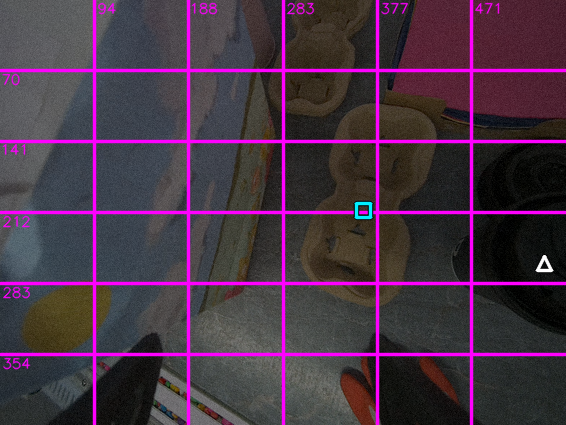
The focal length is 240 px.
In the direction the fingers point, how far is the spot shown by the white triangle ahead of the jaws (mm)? 61 millimeters
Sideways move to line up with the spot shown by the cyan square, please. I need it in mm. 115 millimeters to the right
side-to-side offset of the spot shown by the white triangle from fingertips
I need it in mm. 181 millimeters to the right
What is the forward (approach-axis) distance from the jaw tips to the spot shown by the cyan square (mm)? 182 millimeters
